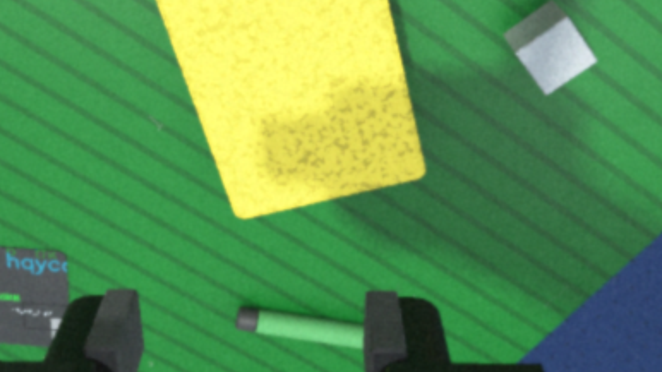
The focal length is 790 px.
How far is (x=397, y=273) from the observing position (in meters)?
0.345

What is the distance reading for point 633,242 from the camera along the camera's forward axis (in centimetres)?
34.0

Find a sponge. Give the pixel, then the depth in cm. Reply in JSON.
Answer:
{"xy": [285, 36], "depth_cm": 26.4}

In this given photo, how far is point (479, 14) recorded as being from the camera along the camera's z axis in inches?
11.36

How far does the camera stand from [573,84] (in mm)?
303

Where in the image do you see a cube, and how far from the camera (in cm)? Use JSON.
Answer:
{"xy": [549, 47], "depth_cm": 27.3}

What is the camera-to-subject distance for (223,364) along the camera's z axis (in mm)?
369

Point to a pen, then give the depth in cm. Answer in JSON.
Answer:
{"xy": [299, 326], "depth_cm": 34.7}

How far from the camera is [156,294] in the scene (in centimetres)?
34.8

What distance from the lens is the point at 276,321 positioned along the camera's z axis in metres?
0.346
